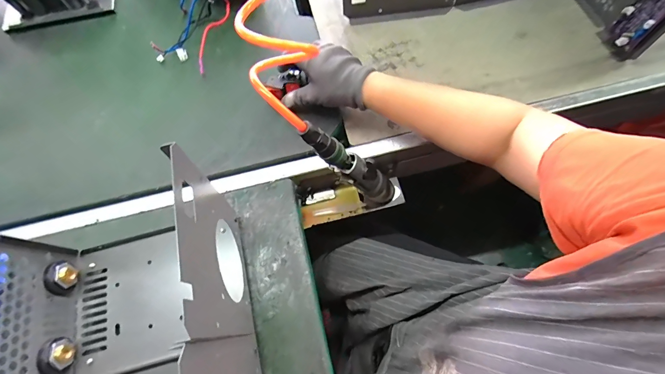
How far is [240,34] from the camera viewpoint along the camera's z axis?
294mm

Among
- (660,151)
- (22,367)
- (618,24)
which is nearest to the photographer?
(660,151)

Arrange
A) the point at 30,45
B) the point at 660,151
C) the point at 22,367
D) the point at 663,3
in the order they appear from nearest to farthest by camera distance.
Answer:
the point at 660,151
the point at 22,367
the point at 663,3
the point at 30,45

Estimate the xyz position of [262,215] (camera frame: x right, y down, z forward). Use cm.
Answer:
(-9.4, 3.8, 44.0)

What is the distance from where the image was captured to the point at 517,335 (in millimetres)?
262

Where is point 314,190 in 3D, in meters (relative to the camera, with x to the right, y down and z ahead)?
(-0.029, 0.005, 0.513)

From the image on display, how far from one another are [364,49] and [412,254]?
0.346 meters

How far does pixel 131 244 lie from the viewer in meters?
0.409

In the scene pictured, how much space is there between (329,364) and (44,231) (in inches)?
16.14

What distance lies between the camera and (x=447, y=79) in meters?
0.514

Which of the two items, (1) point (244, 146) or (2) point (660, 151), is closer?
(2) point (660, 151)

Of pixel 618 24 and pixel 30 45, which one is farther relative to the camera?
pixel 30 45

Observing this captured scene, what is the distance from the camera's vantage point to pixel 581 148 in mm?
277

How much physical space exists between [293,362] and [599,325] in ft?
0.951

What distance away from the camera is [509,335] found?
26.9cm

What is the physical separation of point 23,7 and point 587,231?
33.98 inches

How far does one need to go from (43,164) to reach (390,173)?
0.521 metres

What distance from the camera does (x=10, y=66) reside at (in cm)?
56.4

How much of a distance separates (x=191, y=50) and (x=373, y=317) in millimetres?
516

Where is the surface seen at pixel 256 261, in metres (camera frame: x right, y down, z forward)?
(-0.097, 0.095, 0.418)

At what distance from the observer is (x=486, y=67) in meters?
0.503

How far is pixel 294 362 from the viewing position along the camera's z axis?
371 mm
